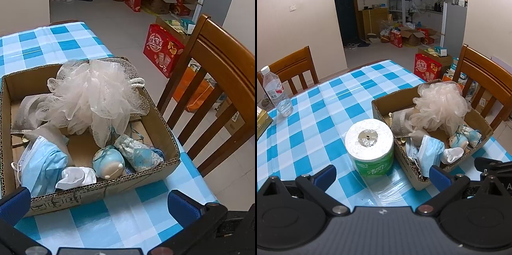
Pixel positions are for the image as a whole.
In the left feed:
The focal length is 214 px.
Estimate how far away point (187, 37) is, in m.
1.515
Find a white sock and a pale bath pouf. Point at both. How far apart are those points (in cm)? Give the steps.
White sock: pixel (76, 178), depth ≈ 25.4 cm
Pale bath pouf: pixel (96, 96), depth ≈ 27.9 cm
Gap across the image ≈ 10.6 cm
Depth gap = 27.9 − 25.4 = 2.5 cm
Straight-line distance = √(gap across the image² + depth gap²) = √(10.6² + 2.5²) = 10.9 cm
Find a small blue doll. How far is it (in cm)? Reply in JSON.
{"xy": [109, 164], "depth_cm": 30.0}
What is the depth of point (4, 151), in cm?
28.9
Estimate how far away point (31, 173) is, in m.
0.266
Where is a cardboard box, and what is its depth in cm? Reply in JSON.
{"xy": [96, 191], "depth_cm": 27.7}
